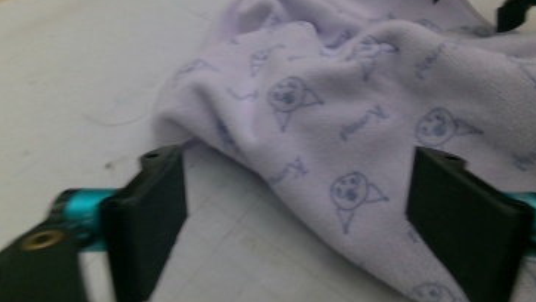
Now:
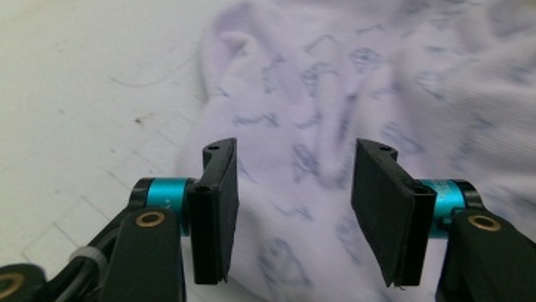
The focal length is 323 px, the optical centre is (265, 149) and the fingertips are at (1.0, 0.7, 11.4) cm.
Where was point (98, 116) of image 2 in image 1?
[65, 159]
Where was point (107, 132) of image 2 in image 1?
[72, 179]
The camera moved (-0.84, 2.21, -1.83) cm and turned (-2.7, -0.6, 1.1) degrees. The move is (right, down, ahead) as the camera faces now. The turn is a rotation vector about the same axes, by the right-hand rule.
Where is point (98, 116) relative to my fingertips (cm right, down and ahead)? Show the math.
In image 1: (65, 159)
Lens distortion: small
Without the rotation = (65, 159) rotated by (2.7, 0.6, -1.1) degrees = (70, 148)
Shift in y = 148 - 116 = 32 px
Pixels from centre = 148 - 149 = -1 px
Depth = (focal length · move down - pixels from centre · move ahead) / shift = (323 · 2.21 - (-1) · (-1.83)) / 32 = (713.83 - 1.83) / 32 = 712 / 32 = 22.2 cm
Right of the camera = (x - centre x) · depth / focal length = (98 - 265) · 22.2 / 323 = -11.5 cm
Down from the camera = (y - centre y) · depth / focal length = (116 - 149) · 22.2 / 323 = -2.3 cm
Offset = (right, down, depth) - fingertips = (-11.5, -2.3, 22.2) - (1.0, 0.7, 11.4) = (-12.5, -3.0, 10.8) cm
Between the fingers? no
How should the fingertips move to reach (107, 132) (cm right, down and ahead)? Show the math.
In image 1: (72, 179)
Lens distortion: small
Without the rotation = (72, 179) rotated by (2.7, 0.6, -1.1) degrees = (78, 167)
Shift in y = 167 - 132 = 35 px
Pixels from centre = 167 - 149 = 18 px
Depth = (focal length · move down - pixels from centre · move ahead) / shift = (323 · 2.21 - 18 · (-1.83)) / 35 = (713.83 - (-32.94)) / 35 = 746.77 / 35 = 21.3 cm
Right of the camera = (x - centre x) · depth / focal length = (107 - 265) · 21.3 / 323 = -10.4 cm
Down from the camera = (y - centre y) · depth / focal length = (132 - 149) · 21.3 / 323 = -1.1 cm
Offset = (right, down, depth) - fingertips = (-10.4, -1.1, 21.3) - (1.0, 0.7, 11.4) = (-11.4, -1.8, 9.9) cm
Between the fingers? no
